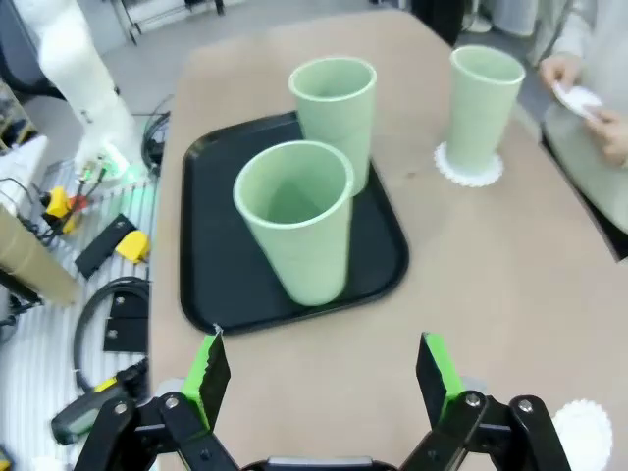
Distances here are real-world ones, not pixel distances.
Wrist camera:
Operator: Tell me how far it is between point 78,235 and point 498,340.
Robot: Best guess: 0.814 m.
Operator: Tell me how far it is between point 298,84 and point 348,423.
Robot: Best guess: 0.341 m.
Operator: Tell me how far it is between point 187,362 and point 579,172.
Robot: Best guess: 0.699 m.
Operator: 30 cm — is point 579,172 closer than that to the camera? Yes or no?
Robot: No.
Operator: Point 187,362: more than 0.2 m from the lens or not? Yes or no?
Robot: Yes.
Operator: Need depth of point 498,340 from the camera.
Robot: It's 0.326 m away.
